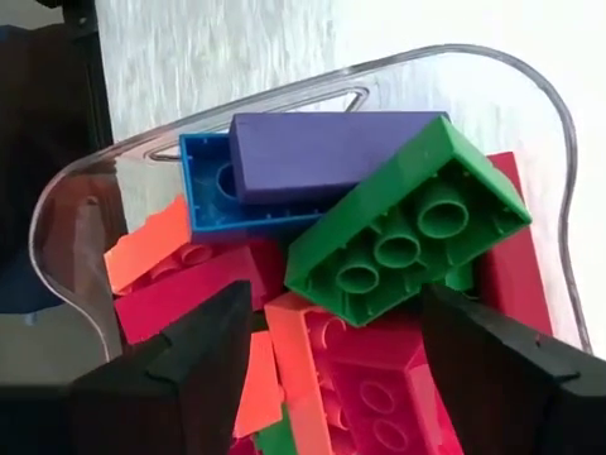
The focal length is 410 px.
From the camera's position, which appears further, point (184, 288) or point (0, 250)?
point (0, 250)

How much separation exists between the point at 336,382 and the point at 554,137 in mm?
151

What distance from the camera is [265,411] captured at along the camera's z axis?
0.138 metres

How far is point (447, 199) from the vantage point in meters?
0.098

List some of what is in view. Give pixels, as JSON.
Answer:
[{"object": "clear tray", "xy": [73, 201]}]

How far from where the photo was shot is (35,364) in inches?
52.38

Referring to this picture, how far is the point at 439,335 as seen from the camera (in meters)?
0.097

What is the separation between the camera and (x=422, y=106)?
0.206 metres

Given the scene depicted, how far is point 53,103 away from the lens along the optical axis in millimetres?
504

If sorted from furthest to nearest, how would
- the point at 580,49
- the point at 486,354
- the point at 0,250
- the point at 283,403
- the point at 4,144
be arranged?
the point at 0,250 > the point at 4,144 > the point at 580,49 > the point at 283,403 > the point at 486,354

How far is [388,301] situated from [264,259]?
4.7 centimetres

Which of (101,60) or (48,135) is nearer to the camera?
(101,60)

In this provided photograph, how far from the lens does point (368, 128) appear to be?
0.126 m

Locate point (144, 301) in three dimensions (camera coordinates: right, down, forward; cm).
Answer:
(-6.1, 2.8, 15.7)

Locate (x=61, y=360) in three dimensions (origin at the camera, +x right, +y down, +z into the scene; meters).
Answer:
(-0.777, 0.428, 1.302)

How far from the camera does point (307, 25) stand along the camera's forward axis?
0.720 feet

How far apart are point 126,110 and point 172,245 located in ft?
0.476

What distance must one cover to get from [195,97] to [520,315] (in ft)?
0.662
